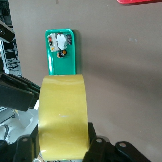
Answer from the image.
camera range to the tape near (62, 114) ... 13 cm
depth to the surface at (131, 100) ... 57 cm
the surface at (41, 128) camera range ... 13 cm
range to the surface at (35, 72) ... 113 cm
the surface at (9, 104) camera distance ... 18 cm
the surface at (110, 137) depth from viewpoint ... 72 cm
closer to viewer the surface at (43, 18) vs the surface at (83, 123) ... the surface at (83, 123)
